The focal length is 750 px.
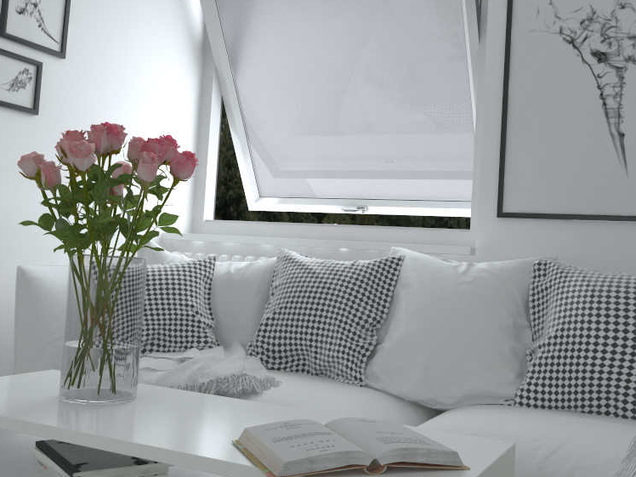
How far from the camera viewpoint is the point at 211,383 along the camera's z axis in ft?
7.06

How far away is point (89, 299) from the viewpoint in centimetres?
158

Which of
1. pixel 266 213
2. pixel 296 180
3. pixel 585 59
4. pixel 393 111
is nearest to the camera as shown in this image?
pixel 585 59

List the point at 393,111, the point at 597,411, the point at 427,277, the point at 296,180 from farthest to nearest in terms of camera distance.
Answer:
the point at 296,180 > the point at 393,111 > the point at 427,277 > the point at 597,411

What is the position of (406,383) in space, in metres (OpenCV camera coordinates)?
(0.27, 0.44, 2.29)

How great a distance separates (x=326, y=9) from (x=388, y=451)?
2469 mm

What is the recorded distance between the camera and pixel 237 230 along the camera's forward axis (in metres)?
3.50

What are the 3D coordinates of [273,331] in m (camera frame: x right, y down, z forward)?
(-0.15, 0.32, 2.59)

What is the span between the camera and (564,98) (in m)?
2.71

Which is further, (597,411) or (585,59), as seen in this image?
(585,59)

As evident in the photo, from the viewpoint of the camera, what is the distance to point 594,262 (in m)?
2.64

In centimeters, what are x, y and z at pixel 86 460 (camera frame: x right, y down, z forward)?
(-46, 44, 152)

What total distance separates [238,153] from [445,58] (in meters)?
1.19

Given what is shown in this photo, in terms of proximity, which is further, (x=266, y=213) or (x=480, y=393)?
(x=266, y=213)

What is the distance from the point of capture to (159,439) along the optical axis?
4.37ft

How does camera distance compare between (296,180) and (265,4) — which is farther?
(296,180)

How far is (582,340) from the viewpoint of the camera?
2.09 meters

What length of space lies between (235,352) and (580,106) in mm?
1508

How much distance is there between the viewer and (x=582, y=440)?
176cm

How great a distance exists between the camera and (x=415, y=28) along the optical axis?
3.13 meters

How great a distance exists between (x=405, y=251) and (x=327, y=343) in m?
0.45

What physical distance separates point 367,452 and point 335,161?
2.53 meters

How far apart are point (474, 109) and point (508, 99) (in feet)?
1.20
